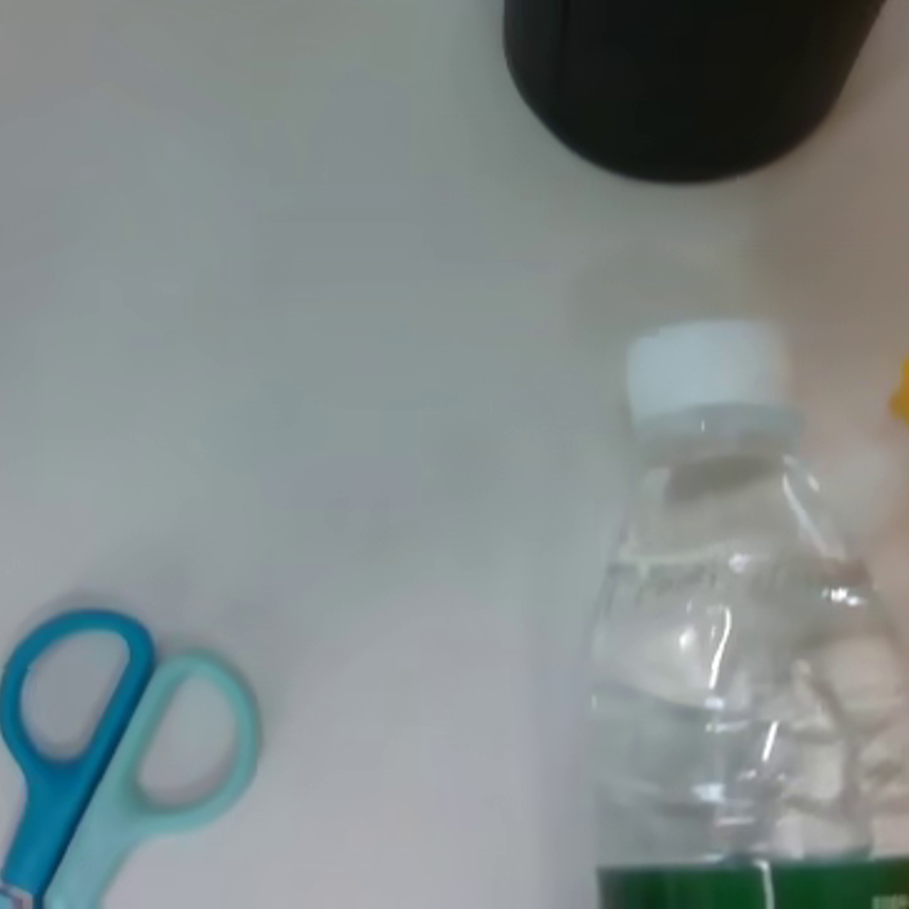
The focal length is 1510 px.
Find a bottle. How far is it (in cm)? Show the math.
Pixel: (745, 685)
Edge pixels: (595, 615), (885, 615)
Size in the image = 885 - 595 = 290 px
Actual size ~ 5.3 cm
Depth = focal length * actual size / size in the image = 1510 * 5.3 / 290 = 27.6 cm
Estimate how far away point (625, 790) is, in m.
0.267
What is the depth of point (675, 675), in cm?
26.6
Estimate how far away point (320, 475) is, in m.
0.316
